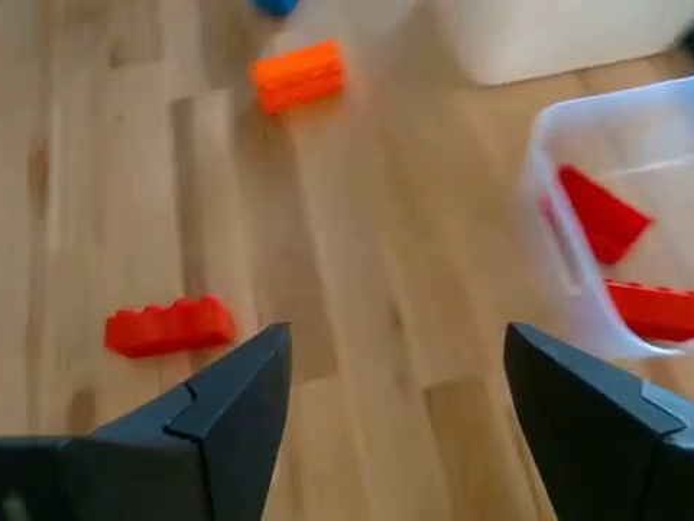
Q: If a strip of tape covers one side edge of the picture far enough to hide the red block near 665,316 but not the orange block near 297,77, which edge is it on: right or left? Return JSON.
A: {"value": "right"}
Q: Would taping a card over the left half of the image leave the red block near 665,316 mostly uncovered? Return JSON.
A: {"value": "yes"}
Q: If each object's y is its pixel distance from the top edge of the image, which is nearer zero, the orange block near 297,77 or the red block near 665,316? Return JSON.
A: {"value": "the orange block"}
